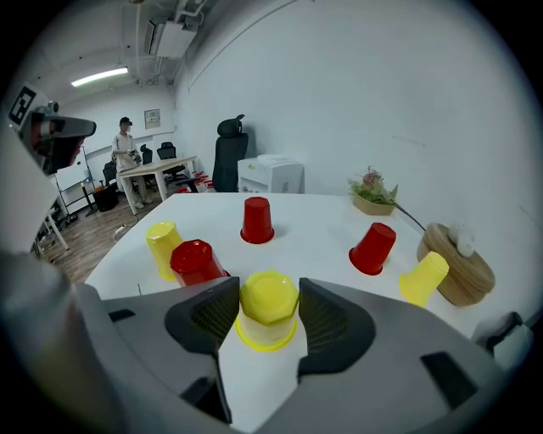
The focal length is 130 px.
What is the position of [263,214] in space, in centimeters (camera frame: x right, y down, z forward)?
(-1.5, 0.0, 23.4)

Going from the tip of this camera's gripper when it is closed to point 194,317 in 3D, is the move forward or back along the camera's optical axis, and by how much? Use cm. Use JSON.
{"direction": "back", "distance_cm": 6.3}

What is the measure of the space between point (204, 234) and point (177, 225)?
0.097m

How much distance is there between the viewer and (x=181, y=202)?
1.328 ft

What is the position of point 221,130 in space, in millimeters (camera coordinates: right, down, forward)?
(-461, -767, 1001)

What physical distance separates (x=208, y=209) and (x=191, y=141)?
2.839 m

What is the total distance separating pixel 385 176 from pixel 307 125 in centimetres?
51.2

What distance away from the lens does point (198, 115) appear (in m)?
1.640

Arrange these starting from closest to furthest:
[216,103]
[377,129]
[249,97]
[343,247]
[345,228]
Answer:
[343,247] → [345,228] → [377,129] → [249,97] → [216,103]

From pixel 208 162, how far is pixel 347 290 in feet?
7.455

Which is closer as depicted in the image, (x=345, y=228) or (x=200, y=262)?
(x=200, y=262)

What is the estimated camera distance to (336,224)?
1.096ft

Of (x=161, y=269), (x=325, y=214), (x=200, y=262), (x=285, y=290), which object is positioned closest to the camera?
(x=285, y=290)

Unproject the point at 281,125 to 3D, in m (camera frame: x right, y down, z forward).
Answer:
(0.066, -0.617, 0.770)

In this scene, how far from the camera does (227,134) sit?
96.2 centimetres

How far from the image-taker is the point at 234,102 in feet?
3.252

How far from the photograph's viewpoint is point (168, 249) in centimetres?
14.6

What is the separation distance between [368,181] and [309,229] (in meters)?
0.347

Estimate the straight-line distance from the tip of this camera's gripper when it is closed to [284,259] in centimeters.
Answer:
12.6

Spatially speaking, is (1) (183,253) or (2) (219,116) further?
(2) (219,116)

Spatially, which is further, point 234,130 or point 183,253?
point 234,130

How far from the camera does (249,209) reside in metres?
0.229

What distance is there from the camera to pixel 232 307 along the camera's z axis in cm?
8.2

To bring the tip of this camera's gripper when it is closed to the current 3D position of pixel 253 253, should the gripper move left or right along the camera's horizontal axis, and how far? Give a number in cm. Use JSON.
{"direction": "left", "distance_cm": 2.8}

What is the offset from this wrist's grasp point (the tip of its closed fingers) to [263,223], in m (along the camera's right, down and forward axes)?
(-0.009, -0.037, 0.135)

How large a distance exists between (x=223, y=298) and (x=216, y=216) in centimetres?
29.9

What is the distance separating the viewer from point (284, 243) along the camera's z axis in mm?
263
